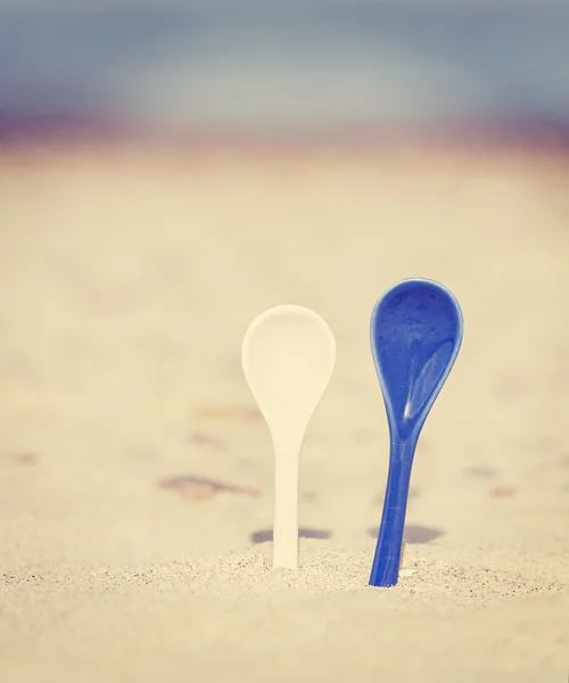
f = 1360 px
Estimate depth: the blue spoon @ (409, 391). 48.7 cm.
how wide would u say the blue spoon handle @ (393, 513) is 0.8 cm.
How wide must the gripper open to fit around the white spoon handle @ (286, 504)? 0.8 cm.
